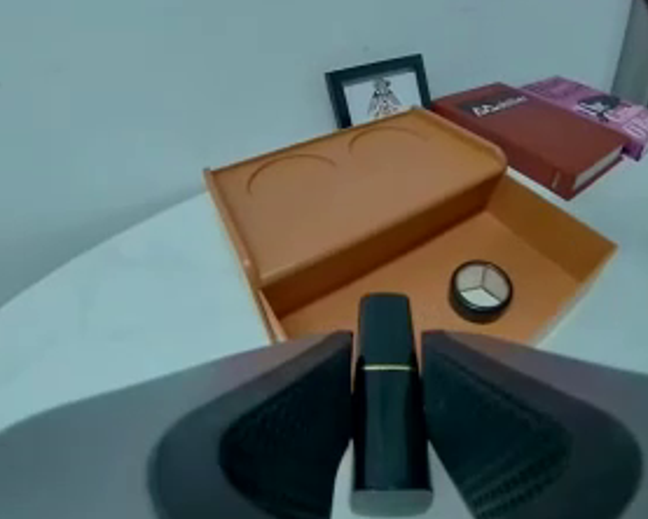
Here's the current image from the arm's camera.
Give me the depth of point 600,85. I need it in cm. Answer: About 79.1 centimetres from the camera.
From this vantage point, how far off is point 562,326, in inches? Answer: I'd say 10.0 inches.
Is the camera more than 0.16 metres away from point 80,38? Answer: yes
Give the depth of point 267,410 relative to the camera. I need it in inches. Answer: I'd estimate 3.0 inches.
